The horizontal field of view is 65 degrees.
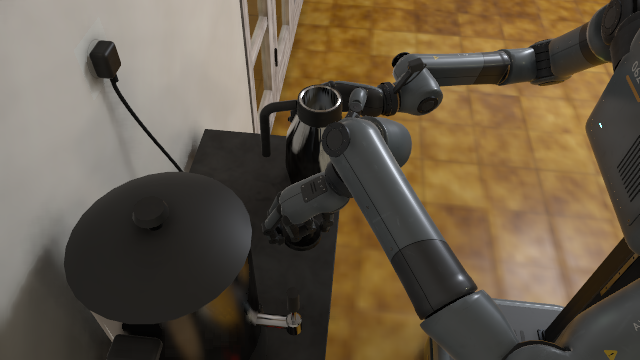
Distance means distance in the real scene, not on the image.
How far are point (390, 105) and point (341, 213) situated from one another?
3.541ft

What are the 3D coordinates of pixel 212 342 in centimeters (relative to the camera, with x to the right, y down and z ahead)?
(-12.5, 18.8, 57.8)

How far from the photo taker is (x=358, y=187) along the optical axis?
1.932 feet

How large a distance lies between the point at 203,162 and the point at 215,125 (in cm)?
25.2

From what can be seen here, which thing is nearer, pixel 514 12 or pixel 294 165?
pixel 294 165

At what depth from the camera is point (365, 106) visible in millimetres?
946

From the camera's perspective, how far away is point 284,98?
8.009ft

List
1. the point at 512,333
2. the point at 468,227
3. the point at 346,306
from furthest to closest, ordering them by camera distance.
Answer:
the point at 468,227 > the point at 346,306 > the point at 512,333

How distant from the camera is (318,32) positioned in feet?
9.29

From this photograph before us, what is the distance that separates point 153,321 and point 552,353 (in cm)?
38.8

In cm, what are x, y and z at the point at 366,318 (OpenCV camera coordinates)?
(15.7, 46.9, 169.0)

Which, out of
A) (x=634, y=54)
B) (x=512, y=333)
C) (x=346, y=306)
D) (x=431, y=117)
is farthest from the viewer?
(x=431, y=117)

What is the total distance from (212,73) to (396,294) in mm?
1008

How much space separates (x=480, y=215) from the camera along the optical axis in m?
1.99

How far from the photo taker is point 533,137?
2300 mm

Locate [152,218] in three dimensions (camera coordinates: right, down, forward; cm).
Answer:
(-17.1, 3.9, 50.9)

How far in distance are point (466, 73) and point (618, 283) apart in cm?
54.3

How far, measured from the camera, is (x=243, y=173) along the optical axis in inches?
40.26

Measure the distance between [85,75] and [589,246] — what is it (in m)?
1.88

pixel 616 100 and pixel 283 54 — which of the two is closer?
pixel 616 100

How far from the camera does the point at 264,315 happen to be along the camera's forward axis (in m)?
0.68

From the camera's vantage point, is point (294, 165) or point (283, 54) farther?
point (283, 54)

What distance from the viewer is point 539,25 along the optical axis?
2.94m
